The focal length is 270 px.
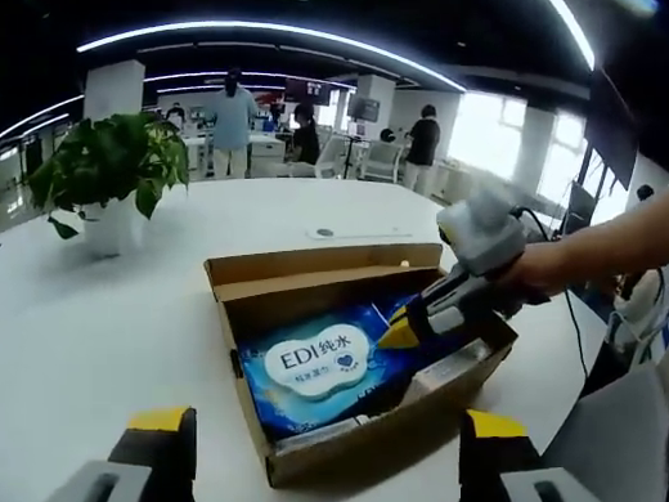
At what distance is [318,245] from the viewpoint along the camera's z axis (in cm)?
57.8

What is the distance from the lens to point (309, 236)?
612 millimetres

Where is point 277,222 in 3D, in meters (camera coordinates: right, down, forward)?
(-0.142, -0.074, 0.666)

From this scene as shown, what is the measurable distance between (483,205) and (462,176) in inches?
190.40

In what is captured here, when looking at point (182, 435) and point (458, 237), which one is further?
point (458, 237)

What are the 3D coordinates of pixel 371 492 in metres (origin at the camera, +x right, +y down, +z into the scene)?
(0.034, 0.205, 0.163)

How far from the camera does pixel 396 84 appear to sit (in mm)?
5547

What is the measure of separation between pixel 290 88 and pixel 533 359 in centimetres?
330.7

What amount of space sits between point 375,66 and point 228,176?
4165 mm

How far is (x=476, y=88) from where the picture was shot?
4.15m

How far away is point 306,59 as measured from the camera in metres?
4.73

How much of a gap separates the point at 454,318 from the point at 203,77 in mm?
6820

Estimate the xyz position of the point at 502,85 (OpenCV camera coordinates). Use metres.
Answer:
(3.028, -3.165, 3.581)

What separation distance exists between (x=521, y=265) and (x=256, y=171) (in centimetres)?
305.0

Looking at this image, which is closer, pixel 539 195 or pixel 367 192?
pixel 367 192

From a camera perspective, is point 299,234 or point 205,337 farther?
point 299,234

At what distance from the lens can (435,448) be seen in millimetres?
206

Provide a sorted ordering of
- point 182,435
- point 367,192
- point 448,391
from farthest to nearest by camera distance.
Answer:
point 367,192 > point 448,391 > point 182,435

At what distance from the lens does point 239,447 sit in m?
0.19

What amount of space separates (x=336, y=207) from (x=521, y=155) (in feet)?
15.05

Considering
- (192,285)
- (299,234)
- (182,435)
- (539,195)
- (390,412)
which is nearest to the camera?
(182,435)

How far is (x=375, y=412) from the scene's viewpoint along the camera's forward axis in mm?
224

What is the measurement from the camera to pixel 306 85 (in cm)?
282.8
